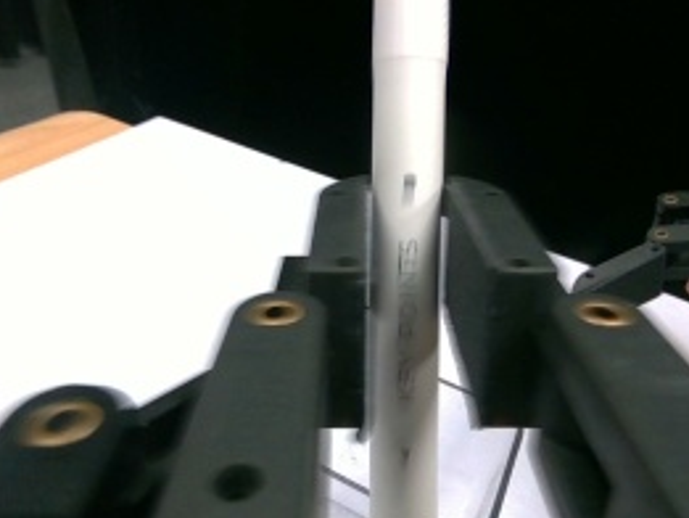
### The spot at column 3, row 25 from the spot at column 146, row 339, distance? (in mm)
2285 millimetres

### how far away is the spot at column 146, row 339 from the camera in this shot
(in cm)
29.4 centimetres

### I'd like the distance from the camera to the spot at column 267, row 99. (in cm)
94.1 centimetres

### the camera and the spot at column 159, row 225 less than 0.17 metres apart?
no

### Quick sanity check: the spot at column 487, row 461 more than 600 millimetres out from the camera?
no

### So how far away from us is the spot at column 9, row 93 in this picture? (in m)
2.020 metres

